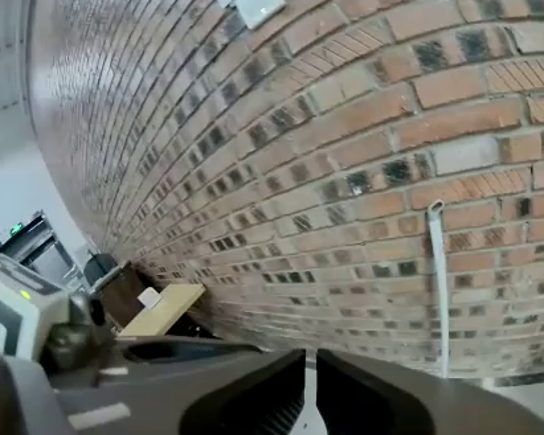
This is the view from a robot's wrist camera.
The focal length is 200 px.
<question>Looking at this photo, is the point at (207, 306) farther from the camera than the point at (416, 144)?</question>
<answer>yes</answer>
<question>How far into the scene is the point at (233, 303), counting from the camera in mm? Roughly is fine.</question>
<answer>990 mm</answer>
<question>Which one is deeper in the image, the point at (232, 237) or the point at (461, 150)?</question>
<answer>the point at (232, 237)</answer>
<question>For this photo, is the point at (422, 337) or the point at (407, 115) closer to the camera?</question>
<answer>the point at (407, 115)</answer>
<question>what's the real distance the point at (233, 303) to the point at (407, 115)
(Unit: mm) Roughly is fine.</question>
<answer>1037 mm</answer>
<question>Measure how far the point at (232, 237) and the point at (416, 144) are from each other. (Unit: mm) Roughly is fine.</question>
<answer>596 mm</answer>
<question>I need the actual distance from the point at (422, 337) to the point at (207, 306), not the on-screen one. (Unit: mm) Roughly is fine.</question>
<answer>1230 mm</answer>
